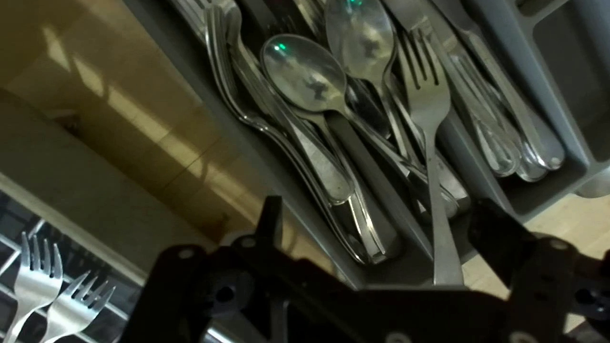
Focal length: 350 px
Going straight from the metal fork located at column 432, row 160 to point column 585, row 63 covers 0.152 m.
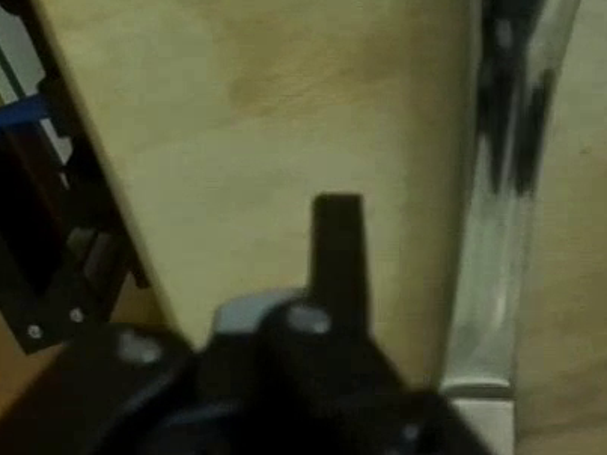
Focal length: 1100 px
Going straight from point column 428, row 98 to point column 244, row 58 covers 0.031 m.
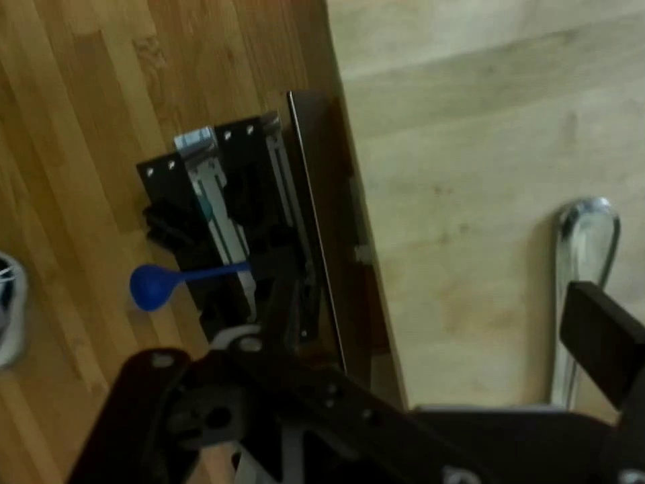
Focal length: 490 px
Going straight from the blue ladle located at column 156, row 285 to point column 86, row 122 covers 0.465 m.
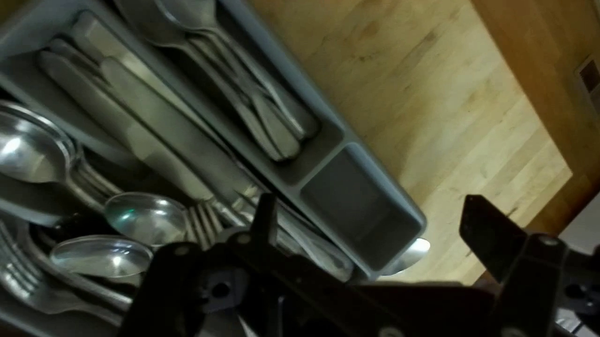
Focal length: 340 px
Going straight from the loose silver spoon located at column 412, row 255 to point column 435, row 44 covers 0.200 m.
